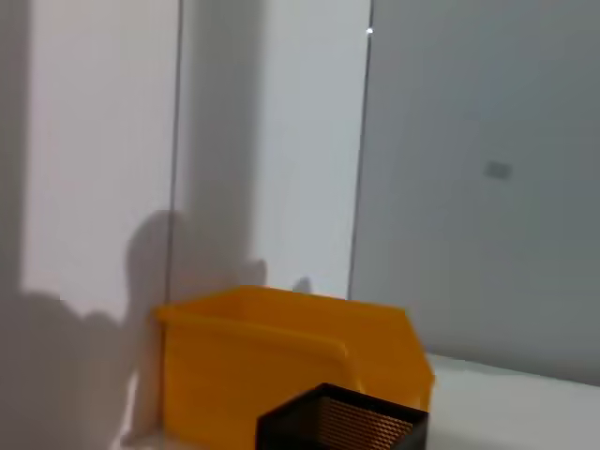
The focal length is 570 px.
Measured from the camera, the trash can at pixel (282, 367) is 44.4 cm away.
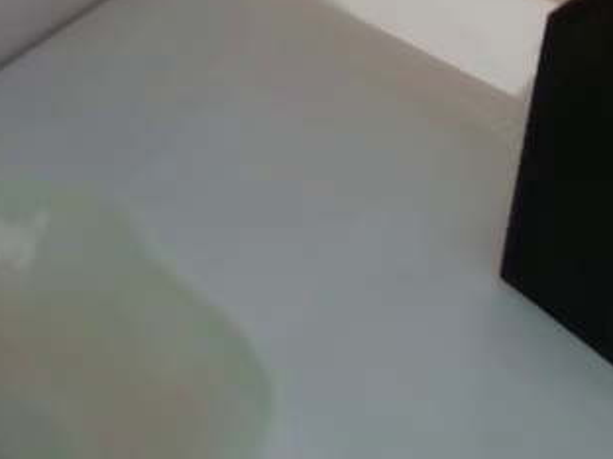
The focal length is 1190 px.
Measured from the camera, the fruit plate at pixel (140, 348) is 35.8 cm away.
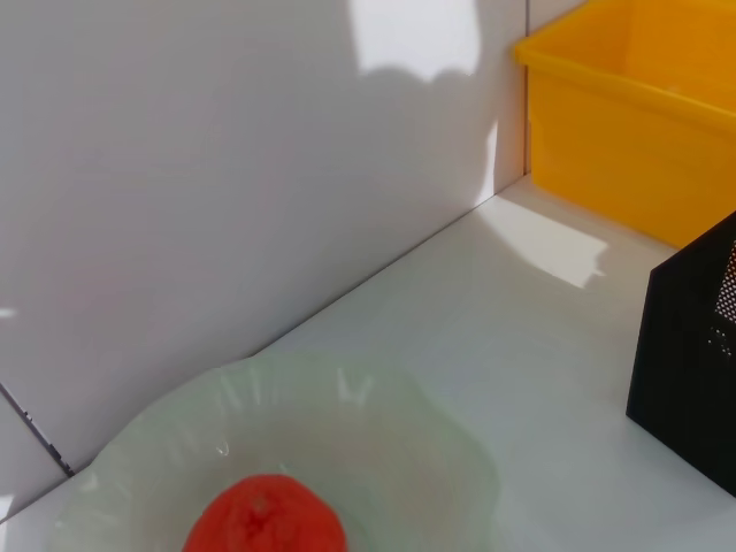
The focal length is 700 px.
Measured from the camera, point (267, 268) is 44.4 cm away.
